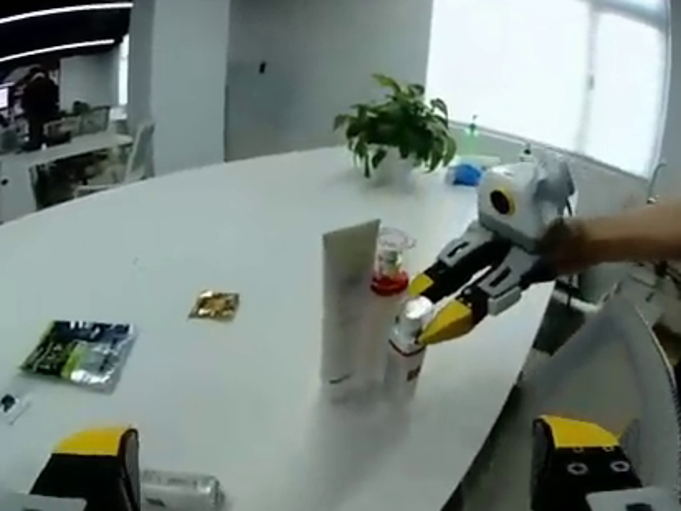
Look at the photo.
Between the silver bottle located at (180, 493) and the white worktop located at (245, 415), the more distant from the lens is the white worktop.
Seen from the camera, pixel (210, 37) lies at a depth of 251 cm.
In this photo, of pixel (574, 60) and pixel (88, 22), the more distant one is pixel (88, 22).
